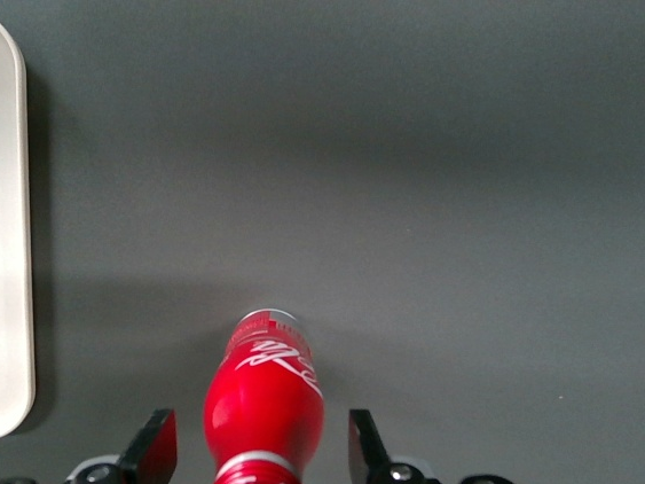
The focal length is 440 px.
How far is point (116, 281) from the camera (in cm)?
28.4
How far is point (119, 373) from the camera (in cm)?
28.9
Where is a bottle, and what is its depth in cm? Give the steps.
Location: (264, 404)
Opposite edges: (204, 429), (321, 430)
Span in the image = sqrt((321 - 204)**2 + (430 - 429)**2) = 117 px
Real span ~ 4.2 cm
Depth = focal length * real span / span in the image = 440 * 4.2 / 117 = 15.8 cm
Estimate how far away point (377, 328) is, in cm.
29.2
